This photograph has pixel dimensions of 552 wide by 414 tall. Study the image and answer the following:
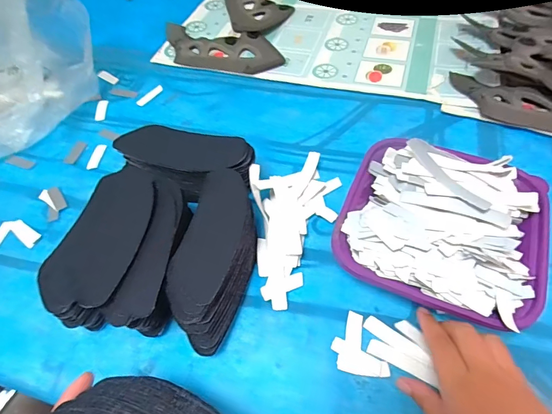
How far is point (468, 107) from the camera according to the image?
49.4cm

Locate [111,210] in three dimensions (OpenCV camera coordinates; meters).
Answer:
(-0.168, 0.003, 0.368)

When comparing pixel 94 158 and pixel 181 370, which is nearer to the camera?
pixel 181 370

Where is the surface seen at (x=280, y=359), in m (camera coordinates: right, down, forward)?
(0.004, 0.135, 0.318)

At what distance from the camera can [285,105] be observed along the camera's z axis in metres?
0.54

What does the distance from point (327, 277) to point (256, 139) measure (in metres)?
0.23

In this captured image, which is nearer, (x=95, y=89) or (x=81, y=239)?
(x=81, y=239)

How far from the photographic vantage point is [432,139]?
1.553ft

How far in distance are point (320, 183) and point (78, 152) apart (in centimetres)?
33.6

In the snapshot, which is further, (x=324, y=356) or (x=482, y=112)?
(x=482, y=112)

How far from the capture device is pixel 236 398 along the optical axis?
0.30m

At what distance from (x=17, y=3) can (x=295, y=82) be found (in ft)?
1.19

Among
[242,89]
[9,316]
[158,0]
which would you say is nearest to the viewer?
[9,316]

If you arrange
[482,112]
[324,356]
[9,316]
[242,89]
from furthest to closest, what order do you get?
[242,89], [482,112], [9,316], [324,356]

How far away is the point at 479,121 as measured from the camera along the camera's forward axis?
0.48 metres

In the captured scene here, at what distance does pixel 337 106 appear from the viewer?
523mm

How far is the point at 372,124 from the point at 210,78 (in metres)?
0.27

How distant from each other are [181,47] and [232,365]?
0.54 metres

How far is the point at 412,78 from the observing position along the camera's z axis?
0.54 metres

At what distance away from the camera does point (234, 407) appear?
0.29 m

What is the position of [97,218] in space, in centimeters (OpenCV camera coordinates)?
(-17.8, 1.1, 35.8)

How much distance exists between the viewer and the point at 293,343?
325 millimetres

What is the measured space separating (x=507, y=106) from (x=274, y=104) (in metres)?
0.32
